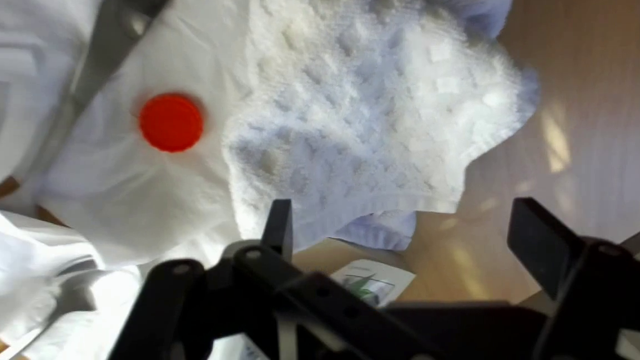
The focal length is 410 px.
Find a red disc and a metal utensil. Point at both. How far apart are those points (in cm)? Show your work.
Red disc: at (171, 123), depth ≈ 22.5 cm
Metal utensil: at (116, 38), depth ≈ 20.1 cm
Offset across the image ≈ 4.3 cm
Depth offset = 22.5 - 20.1 = 2.4 cm
Distance = sqrt(offset across the image^2 + depth offset^2) = sqrt(4.3^2 + 2.4^2) = 4.9 cm
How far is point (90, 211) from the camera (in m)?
0.230
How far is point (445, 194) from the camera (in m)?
0.222
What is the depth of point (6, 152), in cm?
19.3
